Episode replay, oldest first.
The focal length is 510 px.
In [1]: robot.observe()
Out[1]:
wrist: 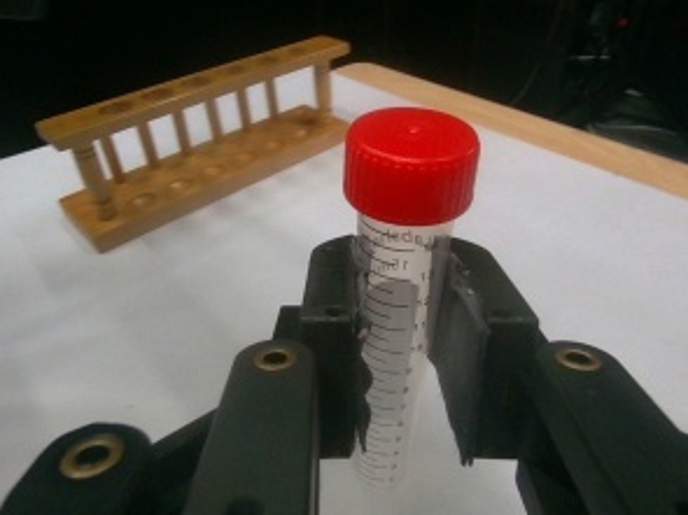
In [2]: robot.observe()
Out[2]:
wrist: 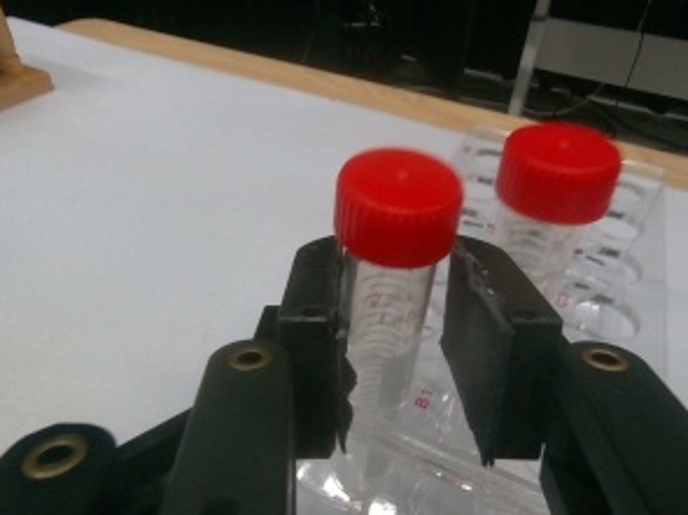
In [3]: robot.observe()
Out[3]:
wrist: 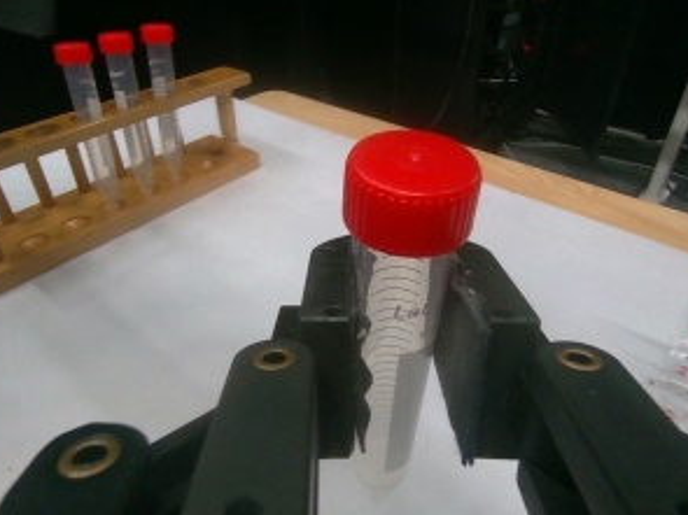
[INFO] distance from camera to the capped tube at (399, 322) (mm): 75
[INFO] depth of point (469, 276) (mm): 80
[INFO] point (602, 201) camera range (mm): 448
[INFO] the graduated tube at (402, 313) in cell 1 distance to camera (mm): 81
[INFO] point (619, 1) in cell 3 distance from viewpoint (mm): 1408
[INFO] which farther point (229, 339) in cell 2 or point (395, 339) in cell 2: point (229, 339) in cell 2
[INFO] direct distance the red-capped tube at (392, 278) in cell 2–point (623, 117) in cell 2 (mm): 2064
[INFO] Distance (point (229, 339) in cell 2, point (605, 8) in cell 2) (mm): 1866
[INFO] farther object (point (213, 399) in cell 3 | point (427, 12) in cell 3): point (427, 12) in cell 3
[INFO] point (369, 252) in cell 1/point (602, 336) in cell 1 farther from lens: point (602, 336) in cell 1
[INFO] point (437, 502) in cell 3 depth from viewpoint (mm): 214
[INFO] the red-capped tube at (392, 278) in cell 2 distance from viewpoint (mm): 71
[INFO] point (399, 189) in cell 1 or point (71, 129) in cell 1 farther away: point (71, 129) in cell 1
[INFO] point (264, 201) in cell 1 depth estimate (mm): 388
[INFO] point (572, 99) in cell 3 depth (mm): 1728
